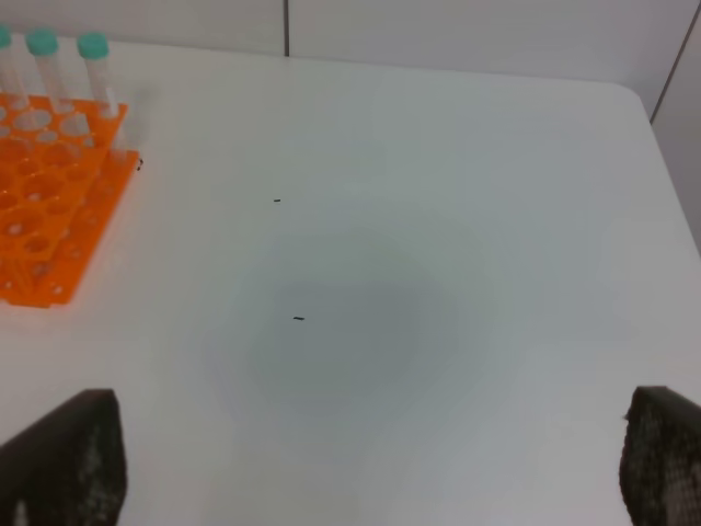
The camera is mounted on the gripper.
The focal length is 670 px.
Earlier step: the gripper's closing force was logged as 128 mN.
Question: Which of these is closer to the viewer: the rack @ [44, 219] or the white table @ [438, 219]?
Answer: In this photo, of the rack @ [44, 219] and the white table @ [438, 219], the one closer to the camera is the rack.

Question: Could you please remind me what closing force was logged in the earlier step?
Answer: The logged closing force was 128 mN.

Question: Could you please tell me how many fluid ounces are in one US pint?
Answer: There are 16 US fluid ounces in one US pint.

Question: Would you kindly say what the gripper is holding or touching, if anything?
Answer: Nothing visible

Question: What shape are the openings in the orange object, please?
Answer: Round

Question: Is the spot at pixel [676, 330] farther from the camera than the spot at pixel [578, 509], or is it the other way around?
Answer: Comparing the spot at pixel [676, 330] with the spot at pixel [578, 509], the object at greater depth is the spot at pixel [676, 330].

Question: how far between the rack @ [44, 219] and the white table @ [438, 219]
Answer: Measured in 3D, the distance from the rack @ [44, 219] to the white table @ [438, 219] is 287 millimeters.

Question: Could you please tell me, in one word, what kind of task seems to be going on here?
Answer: Labwork

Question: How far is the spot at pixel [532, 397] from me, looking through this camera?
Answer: Measured from the camera, the spot at pixel [532, 397] is 433 millimeters away.

